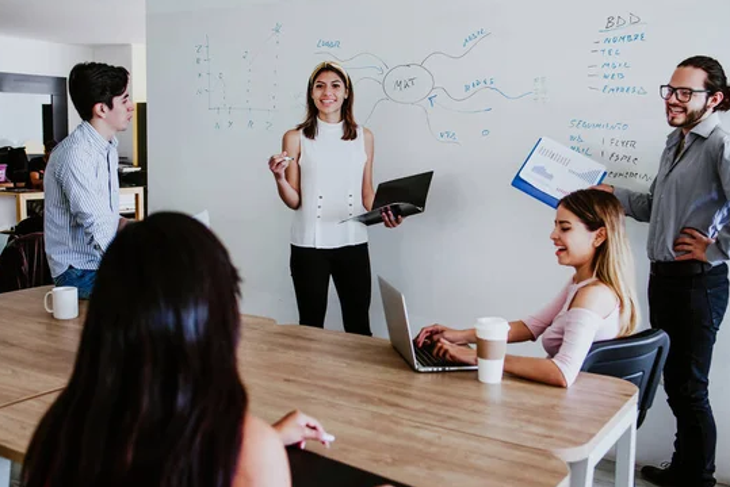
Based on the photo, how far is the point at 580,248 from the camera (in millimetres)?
2025

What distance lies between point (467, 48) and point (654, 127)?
832 mm

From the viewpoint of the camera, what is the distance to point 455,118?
3.27m

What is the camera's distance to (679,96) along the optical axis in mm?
2467

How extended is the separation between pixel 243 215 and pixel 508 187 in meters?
1.45

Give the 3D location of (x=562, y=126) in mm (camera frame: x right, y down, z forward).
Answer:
(766, -454, 3010)

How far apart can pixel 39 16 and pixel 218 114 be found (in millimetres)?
5009

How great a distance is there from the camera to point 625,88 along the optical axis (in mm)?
2873

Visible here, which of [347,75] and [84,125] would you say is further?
[347,75]

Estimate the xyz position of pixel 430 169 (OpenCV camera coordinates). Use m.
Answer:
(0.28, -0.32, 3.36)

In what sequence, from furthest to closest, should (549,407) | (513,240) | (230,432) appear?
1. (513,240)
2. (549,407)
3. (230,432)

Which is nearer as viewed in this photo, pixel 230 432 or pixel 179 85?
pixel 230 432

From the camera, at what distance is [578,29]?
2947mm

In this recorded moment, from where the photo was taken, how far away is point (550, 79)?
3022mm

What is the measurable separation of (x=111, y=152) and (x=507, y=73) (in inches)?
61.2

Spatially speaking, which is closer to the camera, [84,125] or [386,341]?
[386,341]

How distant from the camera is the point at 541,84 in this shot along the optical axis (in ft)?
9.99

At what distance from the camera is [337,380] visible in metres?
1.77

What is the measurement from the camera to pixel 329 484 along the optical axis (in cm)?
122

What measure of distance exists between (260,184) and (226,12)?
88cm

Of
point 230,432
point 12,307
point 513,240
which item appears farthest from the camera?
point 513,240

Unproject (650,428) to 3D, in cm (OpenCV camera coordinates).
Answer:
(111, 72, 299)

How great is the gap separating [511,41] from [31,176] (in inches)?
235
